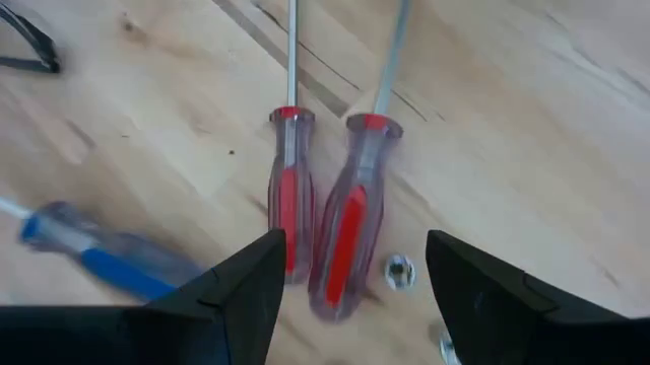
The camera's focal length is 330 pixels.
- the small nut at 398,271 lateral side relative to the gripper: Right
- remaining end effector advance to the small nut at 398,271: 2 in
